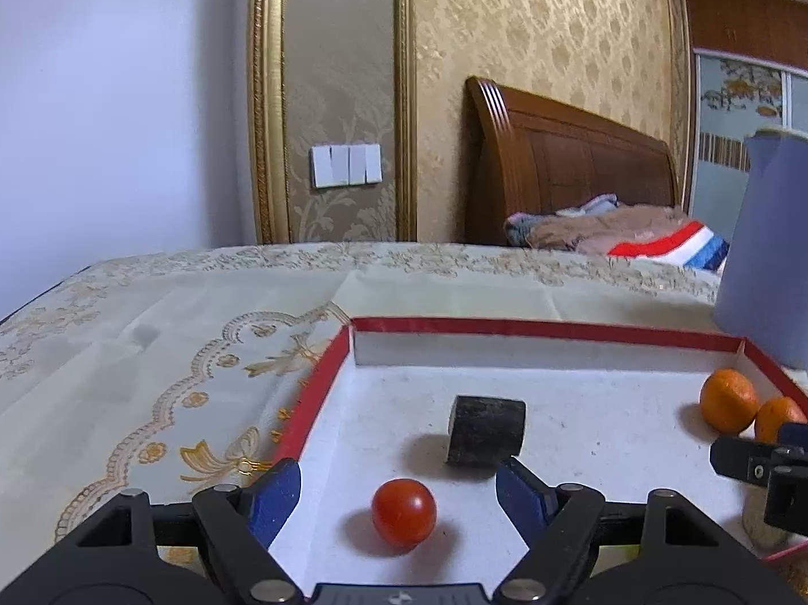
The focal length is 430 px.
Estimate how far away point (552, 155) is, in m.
1.20
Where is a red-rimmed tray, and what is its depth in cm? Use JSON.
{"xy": [546, 327], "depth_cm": 27.2}
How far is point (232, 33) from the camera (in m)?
0.63
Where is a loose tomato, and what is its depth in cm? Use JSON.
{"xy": [404, 512], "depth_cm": 15.7}
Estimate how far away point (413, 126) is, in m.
0.91
